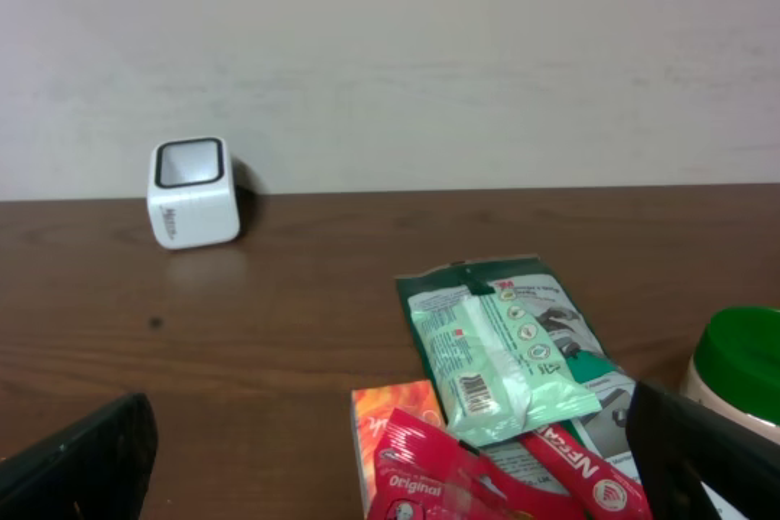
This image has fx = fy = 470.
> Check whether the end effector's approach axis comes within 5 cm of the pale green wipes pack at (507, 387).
no
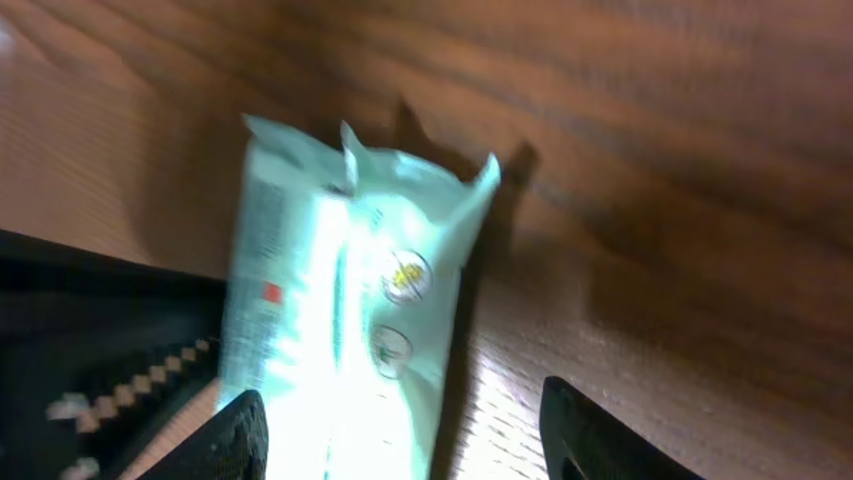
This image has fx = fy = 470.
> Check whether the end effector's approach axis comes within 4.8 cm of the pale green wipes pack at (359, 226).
yes
